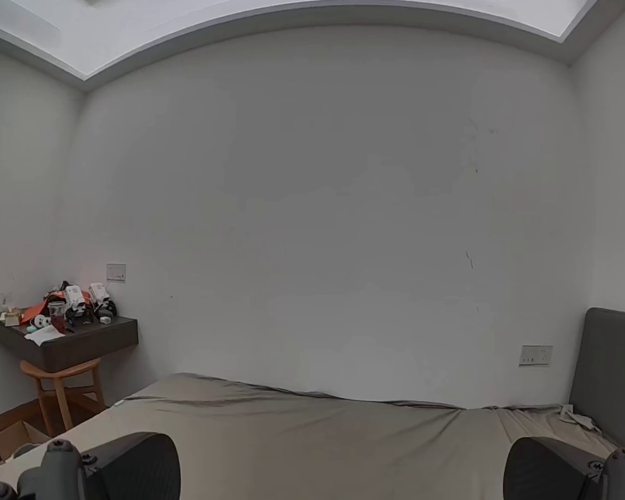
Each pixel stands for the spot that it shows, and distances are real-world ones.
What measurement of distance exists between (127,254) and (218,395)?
3.045 ft

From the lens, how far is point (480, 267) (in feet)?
3.480

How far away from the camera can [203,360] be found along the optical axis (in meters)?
1.289

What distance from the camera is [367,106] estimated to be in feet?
3.937

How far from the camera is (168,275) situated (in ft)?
4.429

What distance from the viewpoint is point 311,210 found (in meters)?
1.217

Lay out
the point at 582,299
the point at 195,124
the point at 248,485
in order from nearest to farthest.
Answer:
the point at 248,485 → the point at 582,299 → the point at 195,124

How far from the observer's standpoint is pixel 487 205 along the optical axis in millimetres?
1070

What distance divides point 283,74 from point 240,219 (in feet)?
2.458

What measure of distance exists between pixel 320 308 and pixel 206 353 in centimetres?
61.7

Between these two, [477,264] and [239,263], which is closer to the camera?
[477,264]

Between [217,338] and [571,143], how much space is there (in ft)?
6.455

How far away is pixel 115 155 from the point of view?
4.901 ft

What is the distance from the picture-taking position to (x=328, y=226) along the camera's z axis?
1.199 m

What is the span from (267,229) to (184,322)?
0.618 m

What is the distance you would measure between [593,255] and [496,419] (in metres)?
0.905

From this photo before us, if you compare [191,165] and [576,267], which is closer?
[576,267]

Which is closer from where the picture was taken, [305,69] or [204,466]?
[204,466]

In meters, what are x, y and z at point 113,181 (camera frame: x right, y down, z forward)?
(-1.188, -0.450, 1.479)

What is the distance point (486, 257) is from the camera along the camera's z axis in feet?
3.471

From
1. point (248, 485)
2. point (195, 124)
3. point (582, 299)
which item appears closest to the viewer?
point (248, 485)

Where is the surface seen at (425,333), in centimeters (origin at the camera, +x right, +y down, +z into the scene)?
(46.2, 33.4, 108.9)

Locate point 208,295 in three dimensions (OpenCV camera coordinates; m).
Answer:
(-0.490, 0.201, 1.296)
